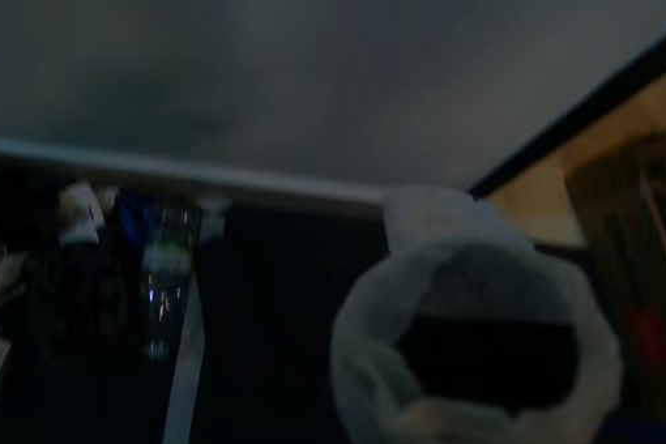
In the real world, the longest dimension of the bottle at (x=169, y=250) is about 17.2 centimetres.
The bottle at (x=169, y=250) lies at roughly 57.3 centimetres from the camera.
